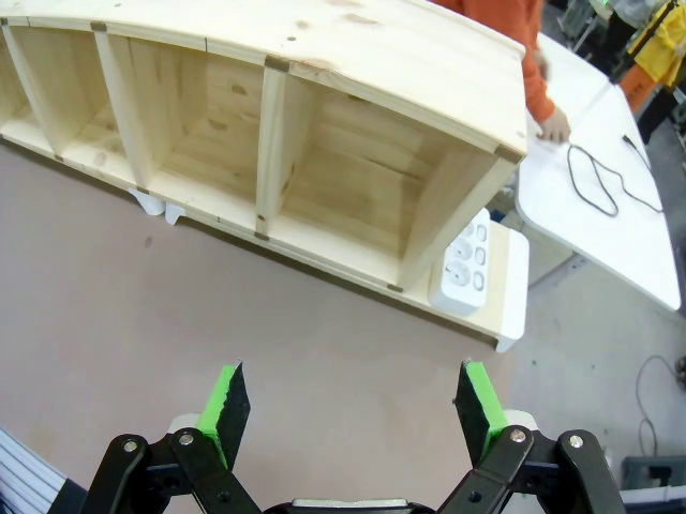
Input: What is the depth value of pixel (x=341, y=402)?
Output: 19.2 inches.
Input: What is the depth value of pixel (x=180, y=127)?
Output: 20.1 inches.
Input: What is the depth value of pixel (x=222, y=116)?
Output: 22.2 inches.
Input: What is the depth value of pixel (x=416, y=112)?
Output: 10.7 inches.
Input: What is the depth value of pixel (x=599, y=405)?
Output: 61.9 inches.
Input: What is the depth value of pixel (x=272, y=121)?
Output: 12.8 inches.
Input: Find out if pixel (x=609, y=212) is farther than 78 inches from the camera
Yes or no?
Output: No.
